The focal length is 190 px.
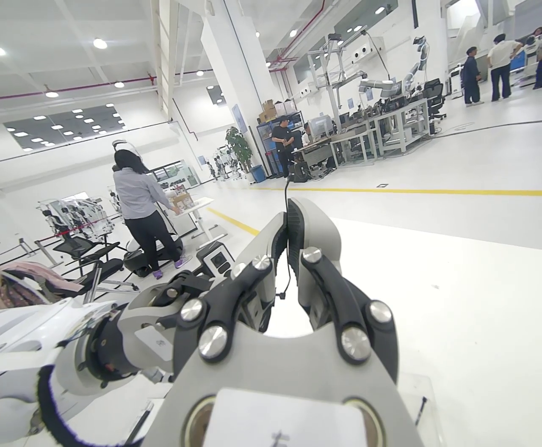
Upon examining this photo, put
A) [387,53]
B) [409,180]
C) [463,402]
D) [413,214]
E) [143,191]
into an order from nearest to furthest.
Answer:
[463,402]
[413,214]
[143,191]
[409,180]
[387,53]

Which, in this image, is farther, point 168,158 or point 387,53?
point 168,158

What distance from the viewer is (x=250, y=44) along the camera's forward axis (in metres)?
4.555

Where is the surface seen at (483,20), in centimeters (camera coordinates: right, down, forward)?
(452.0, -435.0, 428.6)

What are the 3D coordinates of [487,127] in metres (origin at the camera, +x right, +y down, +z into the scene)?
(3.328, -1.355, 3.135)

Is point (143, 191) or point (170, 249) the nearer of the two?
point (143, 191)

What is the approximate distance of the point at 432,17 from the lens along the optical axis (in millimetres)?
4367

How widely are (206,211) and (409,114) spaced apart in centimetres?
495.0

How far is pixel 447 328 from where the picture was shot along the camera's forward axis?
303 mm

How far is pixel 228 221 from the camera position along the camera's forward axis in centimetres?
342.9

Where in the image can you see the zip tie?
[287, 188]

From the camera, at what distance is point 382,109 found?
3.595m

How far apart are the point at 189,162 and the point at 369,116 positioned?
579.0cm

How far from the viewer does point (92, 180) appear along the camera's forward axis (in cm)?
536.5

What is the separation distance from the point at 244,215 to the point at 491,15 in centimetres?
709.4

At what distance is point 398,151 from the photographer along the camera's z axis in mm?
3786

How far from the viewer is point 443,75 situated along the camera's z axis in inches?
183.00

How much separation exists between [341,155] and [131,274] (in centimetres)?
448.1
